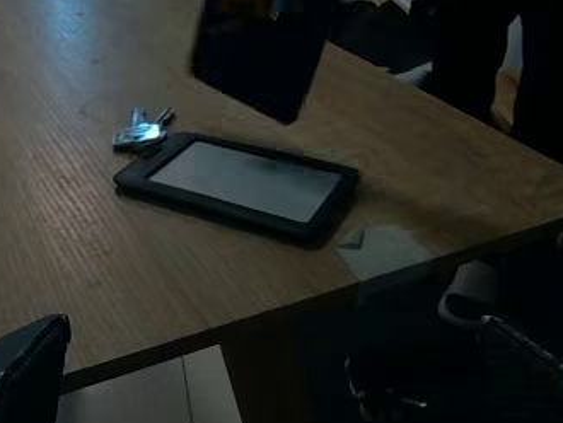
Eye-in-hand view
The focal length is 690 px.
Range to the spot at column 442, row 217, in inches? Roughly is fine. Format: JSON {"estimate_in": 13}
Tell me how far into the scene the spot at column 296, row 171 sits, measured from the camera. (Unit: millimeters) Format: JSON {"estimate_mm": 353}
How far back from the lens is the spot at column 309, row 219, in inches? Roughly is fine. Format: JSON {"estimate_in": 12}
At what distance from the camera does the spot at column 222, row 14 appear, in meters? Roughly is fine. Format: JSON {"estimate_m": 0.36}
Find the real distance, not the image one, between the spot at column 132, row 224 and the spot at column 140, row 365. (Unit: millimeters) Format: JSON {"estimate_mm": 83}
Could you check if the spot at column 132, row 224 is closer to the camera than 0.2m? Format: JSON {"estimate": false}
